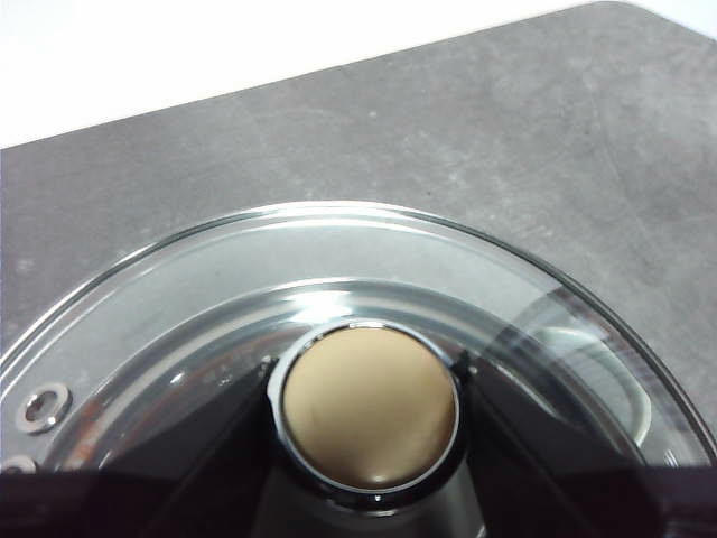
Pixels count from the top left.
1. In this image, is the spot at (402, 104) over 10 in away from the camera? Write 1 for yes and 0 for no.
1
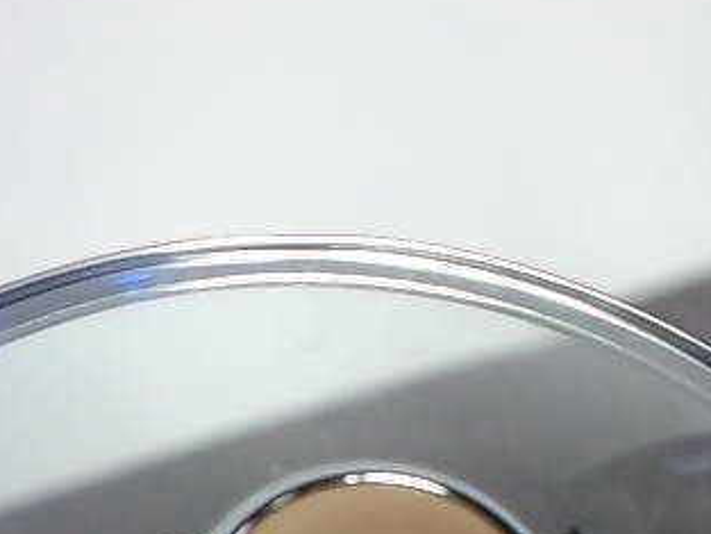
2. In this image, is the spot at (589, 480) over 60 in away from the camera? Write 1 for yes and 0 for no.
0
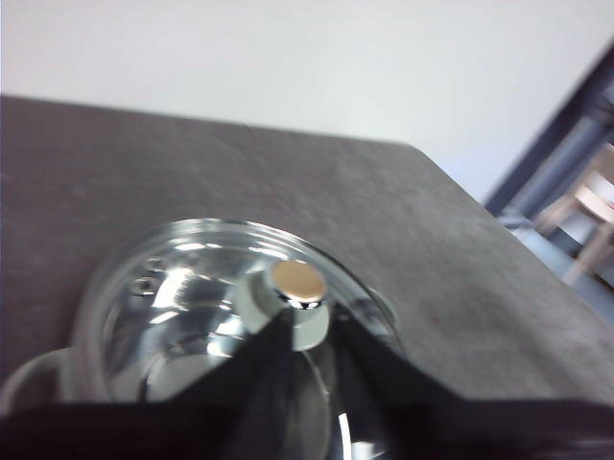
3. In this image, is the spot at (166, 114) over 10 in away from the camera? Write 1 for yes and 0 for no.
1
